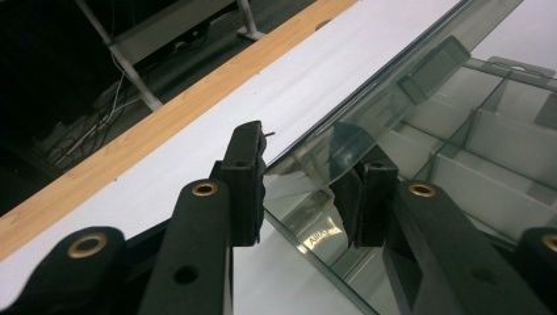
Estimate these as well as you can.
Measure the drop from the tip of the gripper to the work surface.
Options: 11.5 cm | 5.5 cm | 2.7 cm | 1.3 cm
11.5 cm
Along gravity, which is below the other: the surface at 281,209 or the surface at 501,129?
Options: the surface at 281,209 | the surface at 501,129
the surface at 281,209
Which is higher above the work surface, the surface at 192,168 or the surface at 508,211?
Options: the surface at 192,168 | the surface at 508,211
the surface at 508,211
